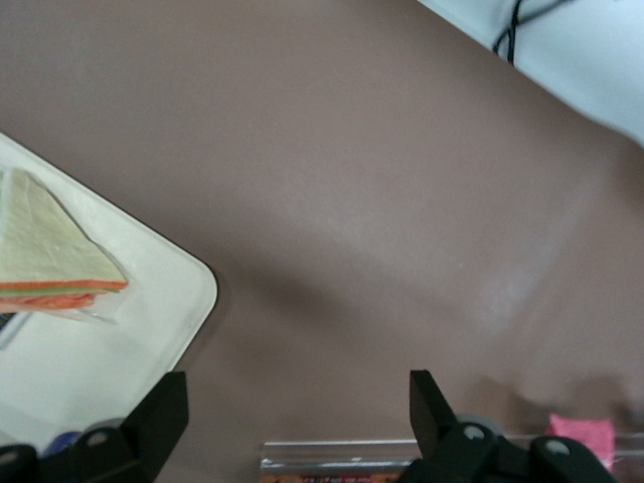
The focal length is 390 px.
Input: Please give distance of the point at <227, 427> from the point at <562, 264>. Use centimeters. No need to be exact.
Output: About 38 cm apart.
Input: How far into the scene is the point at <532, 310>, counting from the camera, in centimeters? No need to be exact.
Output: Looks like 40 cm.
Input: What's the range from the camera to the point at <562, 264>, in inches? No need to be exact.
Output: Approximately 16 in.
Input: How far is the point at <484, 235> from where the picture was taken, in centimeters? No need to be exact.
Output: Somewhere near 40 cm.
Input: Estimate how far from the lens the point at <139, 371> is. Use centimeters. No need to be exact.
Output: The camera is 38 cm from the point at <139, 371>.
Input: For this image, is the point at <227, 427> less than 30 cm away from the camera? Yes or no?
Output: no
